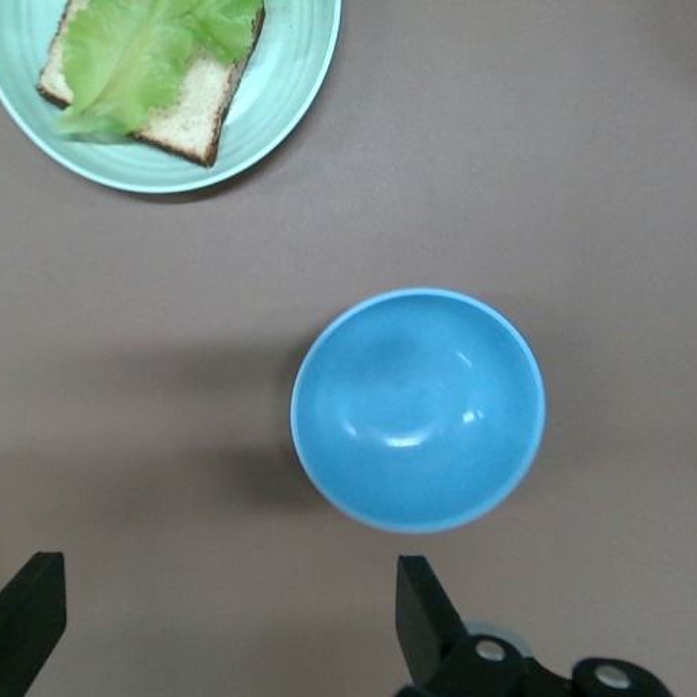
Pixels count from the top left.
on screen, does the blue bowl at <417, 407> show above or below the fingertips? Above.
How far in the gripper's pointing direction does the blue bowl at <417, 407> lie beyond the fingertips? 0.18 m.
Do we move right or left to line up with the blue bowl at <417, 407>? Right.
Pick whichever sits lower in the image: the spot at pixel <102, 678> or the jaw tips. The spot at pixel <102, 678>.
